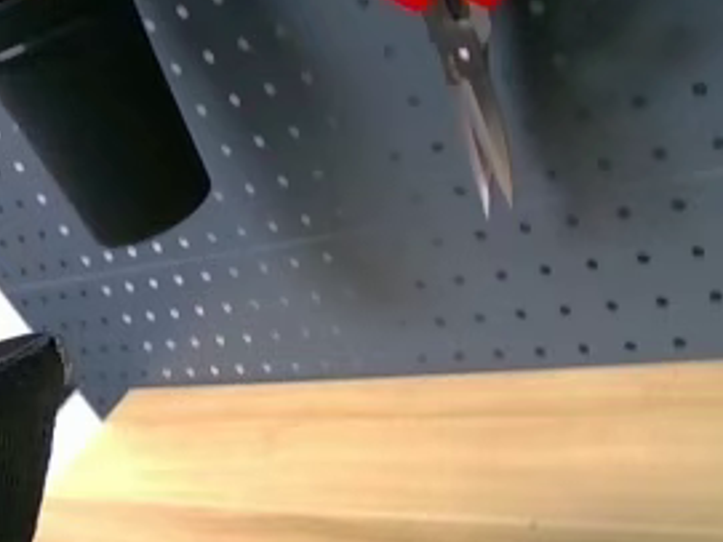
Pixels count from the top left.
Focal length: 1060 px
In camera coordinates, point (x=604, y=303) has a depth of 52 cm.
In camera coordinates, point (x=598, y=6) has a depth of 40 cm.
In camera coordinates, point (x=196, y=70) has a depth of 52 cm.
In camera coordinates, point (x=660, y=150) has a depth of 44 cm.
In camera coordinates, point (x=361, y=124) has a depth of 50 cm.
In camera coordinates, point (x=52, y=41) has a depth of 42 cm.
